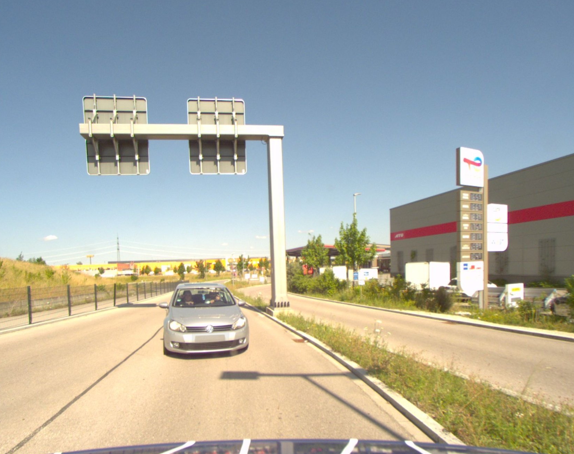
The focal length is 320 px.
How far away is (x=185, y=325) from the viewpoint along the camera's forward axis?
5.66 metres

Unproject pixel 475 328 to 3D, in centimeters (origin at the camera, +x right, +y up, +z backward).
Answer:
(545, -302, -966)

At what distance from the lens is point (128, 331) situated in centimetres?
937

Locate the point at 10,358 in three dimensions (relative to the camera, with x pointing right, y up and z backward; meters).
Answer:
(-6.15, -2.84, -5.91)

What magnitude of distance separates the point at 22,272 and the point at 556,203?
4529 centimetres

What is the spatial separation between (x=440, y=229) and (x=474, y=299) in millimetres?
21127

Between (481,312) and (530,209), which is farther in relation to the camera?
(530,209)

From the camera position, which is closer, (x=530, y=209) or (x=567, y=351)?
(x=567, y=351)

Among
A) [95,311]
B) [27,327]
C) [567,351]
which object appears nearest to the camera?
[567,351]

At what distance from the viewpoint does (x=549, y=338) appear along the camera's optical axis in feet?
27.0

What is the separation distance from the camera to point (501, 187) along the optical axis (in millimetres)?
29237

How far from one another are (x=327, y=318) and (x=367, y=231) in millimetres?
9421

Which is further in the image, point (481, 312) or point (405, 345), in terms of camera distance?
point (481, 312)

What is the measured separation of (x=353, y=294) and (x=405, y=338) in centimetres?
1337

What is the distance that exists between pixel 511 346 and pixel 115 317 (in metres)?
13.9

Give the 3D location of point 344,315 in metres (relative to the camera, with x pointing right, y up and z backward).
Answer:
(2.38, -3.81, -13.41)

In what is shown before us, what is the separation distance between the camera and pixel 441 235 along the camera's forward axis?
34.9m

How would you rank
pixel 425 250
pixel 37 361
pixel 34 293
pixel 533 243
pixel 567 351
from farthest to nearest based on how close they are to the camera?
pixel 425 250 → pixel 533 243 → pixel 34 293 → pixel 567 351 → pixel 37 361

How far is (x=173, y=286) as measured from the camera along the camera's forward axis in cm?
3999

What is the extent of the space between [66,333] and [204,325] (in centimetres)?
650

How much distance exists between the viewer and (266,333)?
9.22 m

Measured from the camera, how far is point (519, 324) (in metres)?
10.7

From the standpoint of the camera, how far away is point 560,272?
24342 millimetres
